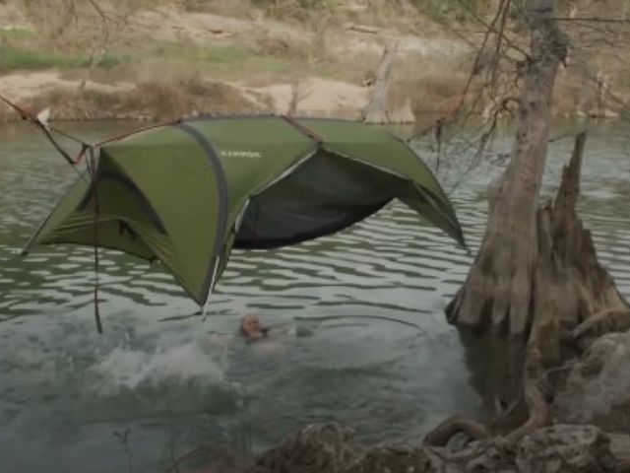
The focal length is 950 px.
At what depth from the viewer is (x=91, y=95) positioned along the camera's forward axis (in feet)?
125

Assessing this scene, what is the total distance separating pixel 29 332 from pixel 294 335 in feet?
10.1

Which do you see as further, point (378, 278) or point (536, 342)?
point (378, 278)

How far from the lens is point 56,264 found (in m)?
14.7

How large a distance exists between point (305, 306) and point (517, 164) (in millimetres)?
3446

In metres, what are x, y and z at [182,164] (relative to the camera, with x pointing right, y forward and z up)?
(-1.17, 8.39, 0.64)

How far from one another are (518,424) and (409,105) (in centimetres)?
3405

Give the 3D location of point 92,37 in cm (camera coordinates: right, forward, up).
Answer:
(-944, 4034, 840)

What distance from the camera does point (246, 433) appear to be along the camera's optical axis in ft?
27.6

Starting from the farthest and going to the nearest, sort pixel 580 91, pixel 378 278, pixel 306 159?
pixel 580 91, pixel 378 278, pixel 306 159

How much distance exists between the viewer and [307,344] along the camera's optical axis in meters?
11.0

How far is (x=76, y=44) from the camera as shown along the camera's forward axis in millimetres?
41943

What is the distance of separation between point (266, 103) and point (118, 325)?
28.8m

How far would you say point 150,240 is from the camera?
863 cm

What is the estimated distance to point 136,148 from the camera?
28.2 ft

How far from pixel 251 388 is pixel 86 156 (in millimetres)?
2832

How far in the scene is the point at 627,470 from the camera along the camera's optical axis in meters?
5.28

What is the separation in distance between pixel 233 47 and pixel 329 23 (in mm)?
5934

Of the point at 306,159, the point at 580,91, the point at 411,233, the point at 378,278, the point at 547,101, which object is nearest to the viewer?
the point at 306,159

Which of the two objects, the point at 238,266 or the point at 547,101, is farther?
the point at 238,266

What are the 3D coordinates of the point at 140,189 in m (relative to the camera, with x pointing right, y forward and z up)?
(-1.53, 8.33, 0.41)

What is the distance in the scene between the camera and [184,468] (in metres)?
7.67

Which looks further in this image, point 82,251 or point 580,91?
point 580,91
